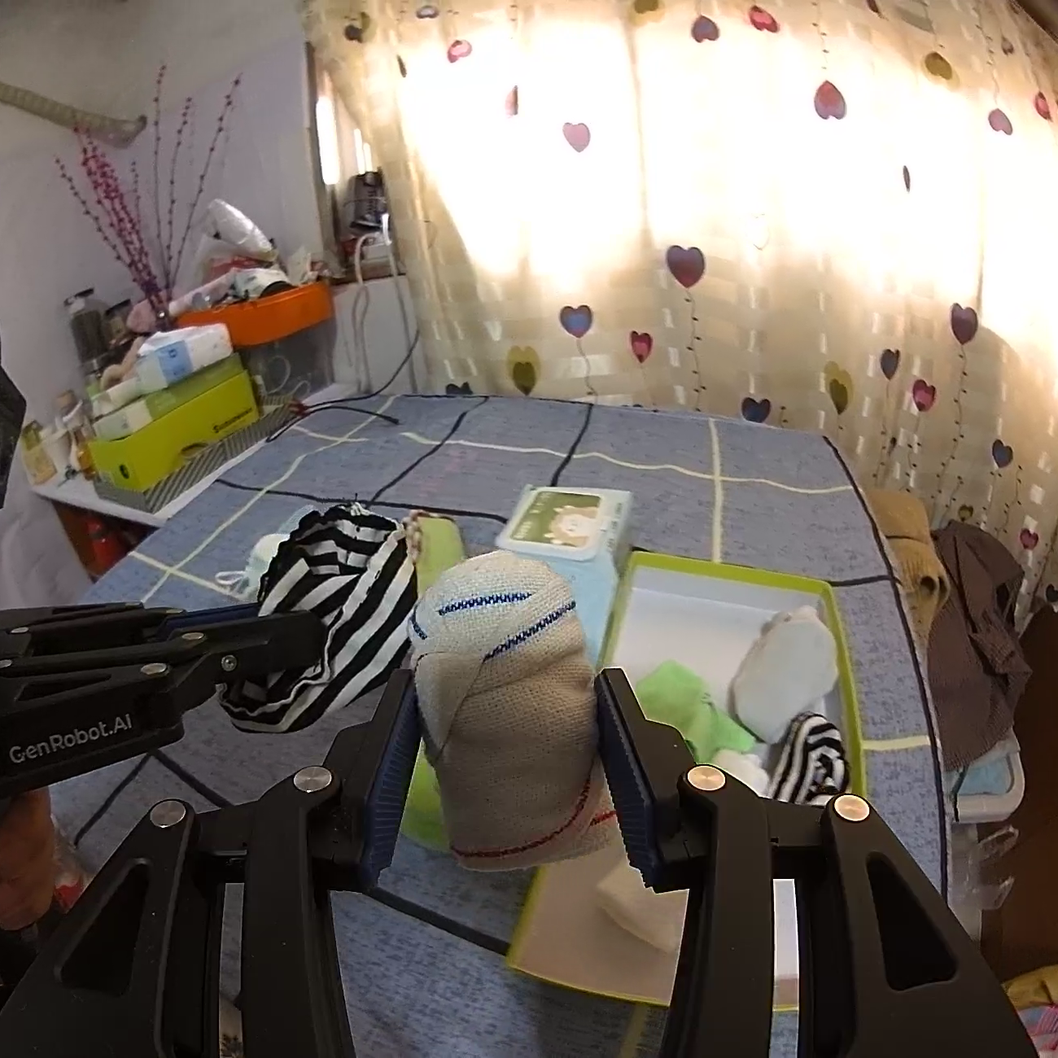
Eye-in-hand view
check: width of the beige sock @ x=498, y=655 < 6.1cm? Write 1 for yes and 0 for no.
1
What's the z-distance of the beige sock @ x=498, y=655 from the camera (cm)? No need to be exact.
The depth is 11cm.
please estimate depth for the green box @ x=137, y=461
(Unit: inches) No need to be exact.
It's roughly 22in from the lens.
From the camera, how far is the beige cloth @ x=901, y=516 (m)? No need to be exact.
Roughly 0.50m from the viewpoint.
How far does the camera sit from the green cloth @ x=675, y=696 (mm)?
It's roughly 273mm from the lens.
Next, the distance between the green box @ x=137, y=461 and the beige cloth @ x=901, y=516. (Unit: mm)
About 1045mm.
